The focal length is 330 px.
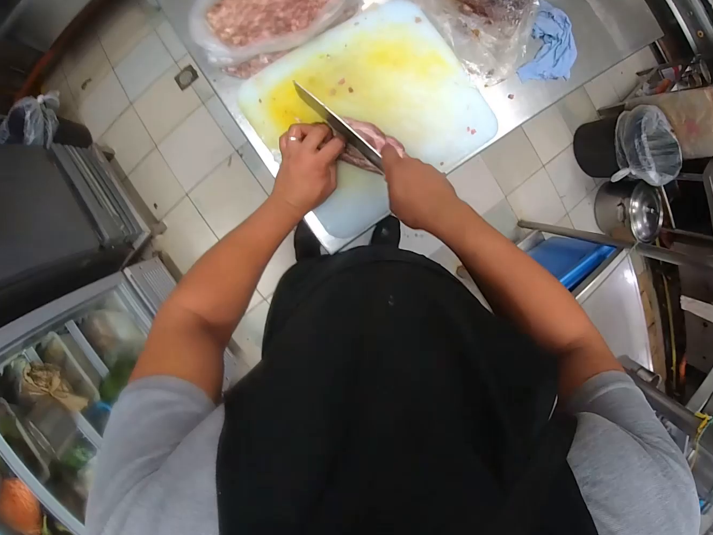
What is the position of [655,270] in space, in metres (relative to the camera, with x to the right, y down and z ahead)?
(2.040, 0.030, 1.573)

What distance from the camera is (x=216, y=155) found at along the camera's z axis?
1.316m

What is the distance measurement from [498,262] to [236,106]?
1.633 ft

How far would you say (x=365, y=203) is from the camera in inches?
22.69

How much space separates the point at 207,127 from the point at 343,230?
1.127 m

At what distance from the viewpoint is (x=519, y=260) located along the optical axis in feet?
1.209

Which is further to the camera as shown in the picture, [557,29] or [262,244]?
[557,29]

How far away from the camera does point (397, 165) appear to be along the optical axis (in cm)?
43.6

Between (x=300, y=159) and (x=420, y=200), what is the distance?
18.7cm

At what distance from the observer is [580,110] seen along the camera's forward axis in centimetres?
140.9

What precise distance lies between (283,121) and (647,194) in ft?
5.866

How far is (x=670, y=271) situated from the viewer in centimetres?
141.4

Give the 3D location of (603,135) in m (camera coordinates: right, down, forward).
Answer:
(1.381, -0.746, 1.370)

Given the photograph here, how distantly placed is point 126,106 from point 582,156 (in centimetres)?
241.3

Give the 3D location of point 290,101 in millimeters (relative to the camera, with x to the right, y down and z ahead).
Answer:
(-116, -281, 507)

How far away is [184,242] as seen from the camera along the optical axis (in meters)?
1.353

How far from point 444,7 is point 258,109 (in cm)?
41.8

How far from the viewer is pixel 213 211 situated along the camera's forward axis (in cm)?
135.7

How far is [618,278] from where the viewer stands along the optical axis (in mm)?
841
